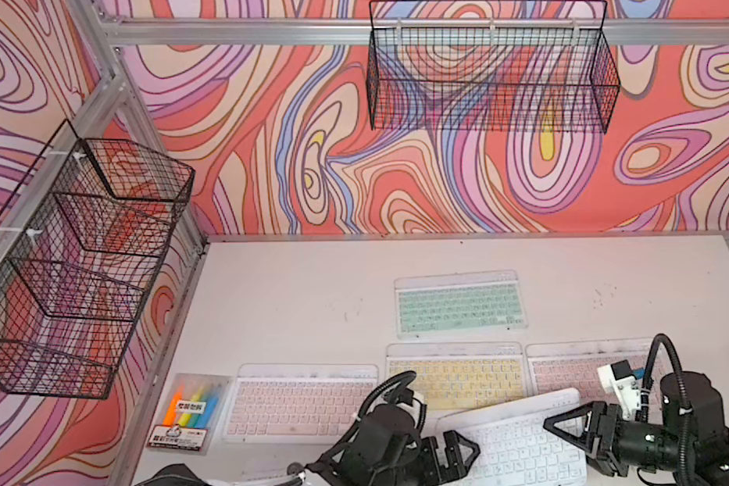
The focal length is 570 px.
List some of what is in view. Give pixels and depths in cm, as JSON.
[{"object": "green keyboard", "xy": [439, 303], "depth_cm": 111.7}]
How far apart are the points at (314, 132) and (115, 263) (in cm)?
41.2
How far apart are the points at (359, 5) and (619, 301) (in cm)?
70.4
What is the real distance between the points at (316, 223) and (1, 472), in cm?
69.7
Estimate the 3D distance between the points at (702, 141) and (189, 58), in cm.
93.4
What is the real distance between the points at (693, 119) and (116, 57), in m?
0.993
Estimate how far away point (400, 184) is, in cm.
116.9
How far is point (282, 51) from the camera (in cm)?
95.7
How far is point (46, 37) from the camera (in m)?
0.804
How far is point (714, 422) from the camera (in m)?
0.653
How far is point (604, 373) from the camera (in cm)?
80.3
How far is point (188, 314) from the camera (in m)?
1.109
